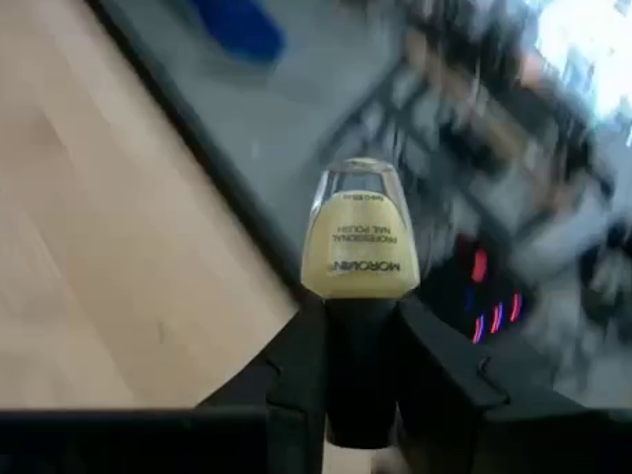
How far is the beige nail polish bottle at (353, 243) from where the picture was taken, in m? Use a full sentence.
The z-distance from the camera to the beige nail polish bottle at (353, 243) is 0.096 m.
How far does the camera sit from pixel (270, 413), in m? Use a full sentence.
The depth of pixel (270, 413) is 0.037 m.
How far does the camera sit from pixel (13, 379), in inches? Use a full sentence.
The z-distance from the camera to pixel (13, 379) is 8.2 in.
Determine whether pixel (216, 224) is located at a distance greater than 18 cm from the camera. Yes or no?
yes
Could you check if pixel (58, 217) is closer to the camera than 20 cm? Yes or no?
no
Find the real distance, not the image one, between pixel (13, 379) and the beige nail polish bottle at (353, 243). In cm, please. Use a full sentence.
The segment joining pixel (13, 379) and the beige nail polish bottle at (353, 243) has a length of 20.1 cm.
